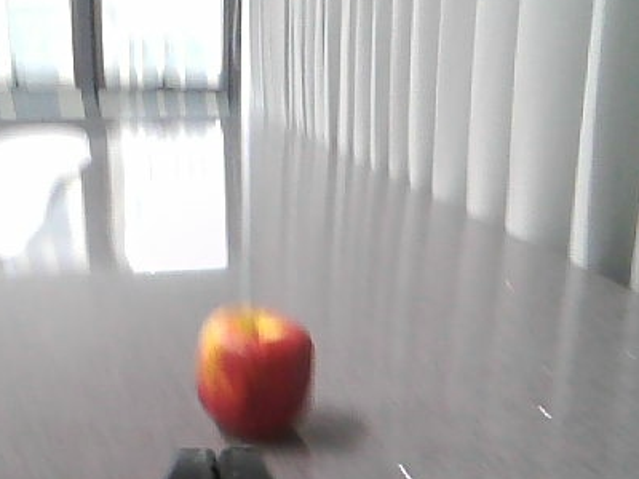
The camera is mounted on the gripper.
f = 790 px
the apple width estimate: 7 centimeters.
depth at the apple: 45 centimeters.
